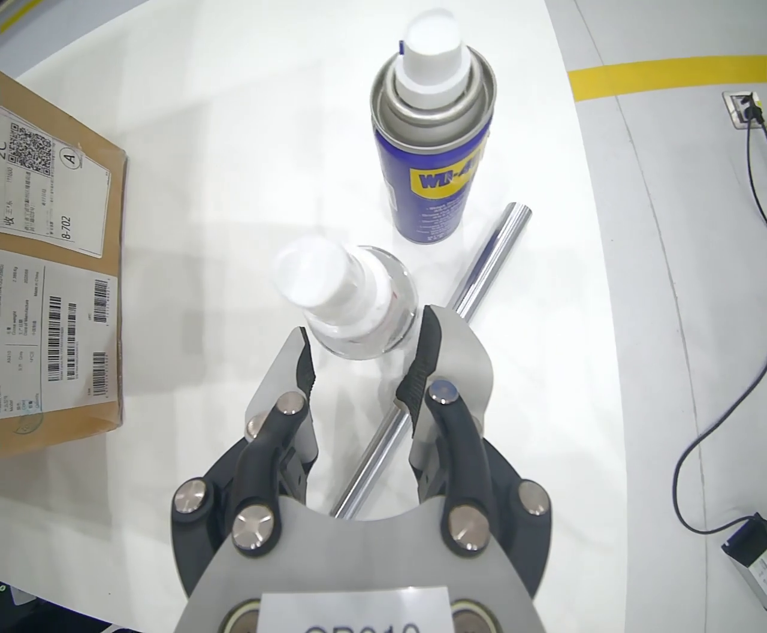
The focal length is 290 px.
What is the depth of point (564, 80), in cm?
18.3
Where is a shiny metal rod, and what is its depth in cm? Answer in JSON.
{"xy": [492, 258], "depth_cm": 17.6}
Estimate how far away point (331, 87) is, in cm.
21.0
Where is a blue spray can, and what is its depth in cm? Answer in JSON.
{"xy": [435, 150], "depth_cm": 9.9}
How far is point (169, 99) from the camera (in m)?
0.235
